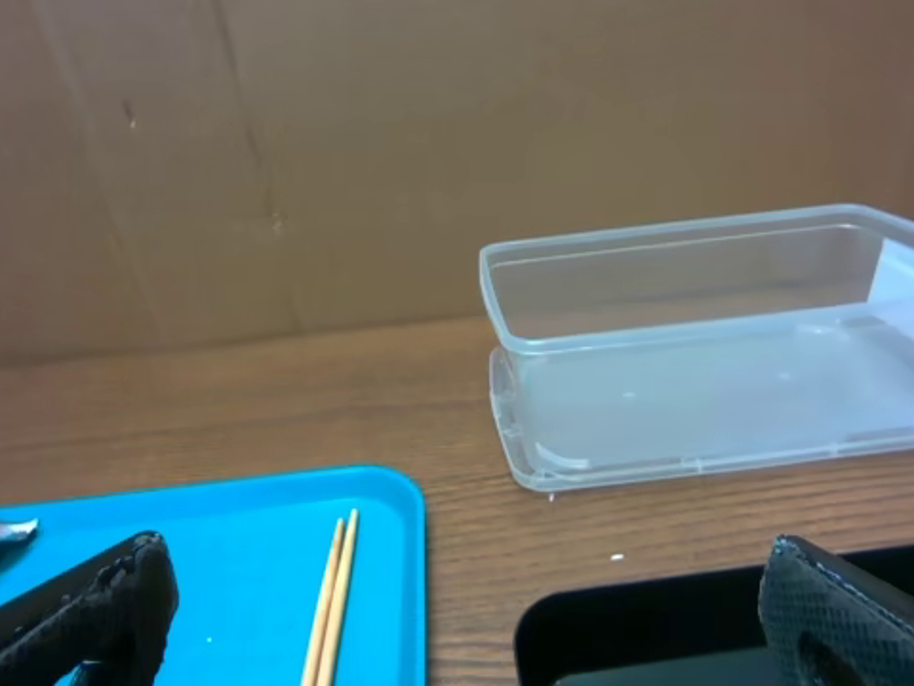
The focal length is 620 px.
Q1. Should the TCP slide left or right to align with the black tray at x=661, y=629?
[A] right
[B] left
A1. [A] right

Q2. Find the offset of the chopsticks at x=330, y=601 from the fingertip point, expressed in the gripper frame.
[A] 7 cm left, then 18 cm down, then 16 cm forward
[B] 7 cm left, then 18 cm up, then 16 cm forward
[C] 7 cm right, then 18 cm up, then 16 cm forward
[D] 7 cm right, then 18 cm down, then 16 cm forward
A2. [A] 7 cm left, then 18 cm down, then 16 cm forward

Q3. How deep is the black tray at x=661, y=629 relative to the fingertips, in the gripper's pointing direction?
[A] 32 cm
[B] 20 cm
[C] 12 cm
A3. [C] 12 cm

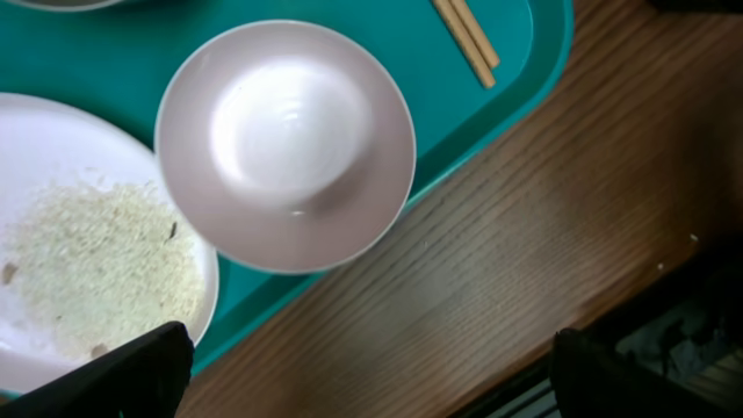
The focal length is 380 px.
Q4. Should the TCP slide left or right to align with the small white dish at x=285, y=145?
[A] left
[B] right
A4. [A] left

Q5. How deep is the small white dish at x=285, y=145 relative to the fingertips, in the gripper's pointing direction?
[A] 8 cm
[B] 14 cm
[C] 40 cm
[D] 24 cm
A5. [B] 14 cm

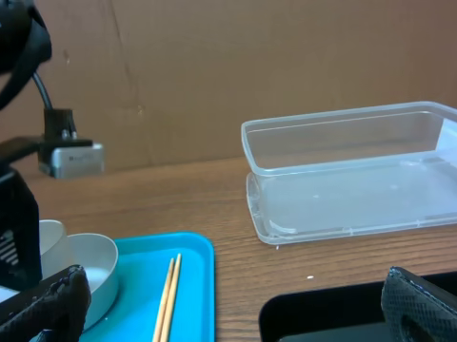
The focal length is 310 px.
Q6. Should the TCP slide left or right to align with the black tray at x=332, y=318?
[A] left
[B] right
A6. [B] right

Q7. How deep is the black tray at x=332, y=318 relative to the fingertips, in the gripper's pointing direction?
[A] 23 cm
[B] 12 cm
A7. [B] 12 cm

